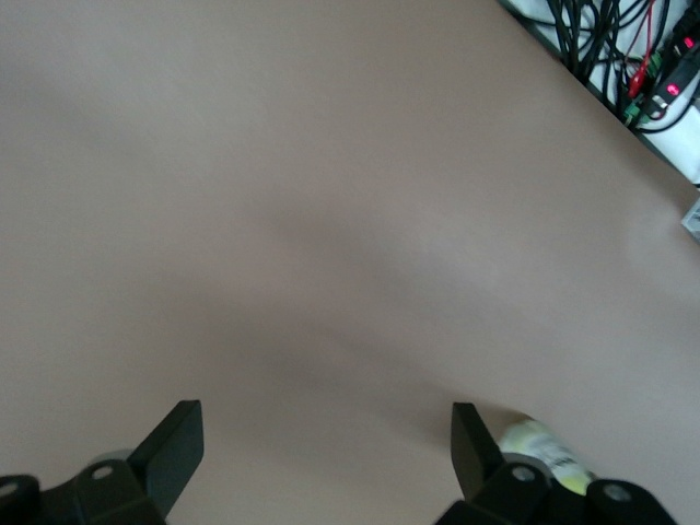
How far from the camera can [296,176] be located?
0.428m

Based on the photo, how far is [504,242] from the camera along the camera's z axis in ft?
1.616

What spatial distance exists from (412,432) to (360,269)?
0.755 feet

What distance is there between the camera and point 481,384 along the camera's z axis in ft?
1.772

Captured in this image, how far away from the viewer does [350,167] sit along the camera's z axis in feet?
1.430

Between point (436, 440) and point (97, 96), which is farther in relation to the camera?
point (436, 440)

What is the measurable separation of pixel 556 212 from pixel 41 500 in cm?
51.8

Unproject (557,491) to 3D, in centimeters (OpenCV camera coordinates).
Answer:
(5.0, 5.5, 10.3)

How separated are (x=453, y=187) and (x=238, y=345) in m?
0.290

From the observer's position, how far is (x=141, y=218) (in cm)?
40.9

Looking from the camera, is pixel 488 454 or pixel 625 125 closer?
pixel 488 454

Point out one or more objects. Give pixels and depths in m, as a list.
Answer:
- can [543,450]: 0.520 m
- power strip [676,84]: 0.454 m

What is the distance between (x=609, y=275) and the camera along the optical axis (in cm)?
53.4

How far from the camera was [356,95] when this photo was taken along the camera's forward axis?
1.372 ft

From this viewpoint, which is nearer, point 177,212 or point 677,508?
point 177,212

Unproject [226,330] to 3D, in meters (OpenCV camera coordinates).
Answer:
(-0.136, 0.068, 0.456)

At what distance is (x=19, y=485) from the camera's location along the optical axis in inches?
3.85

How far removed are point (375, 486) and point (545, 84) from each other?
52.2 centimetres
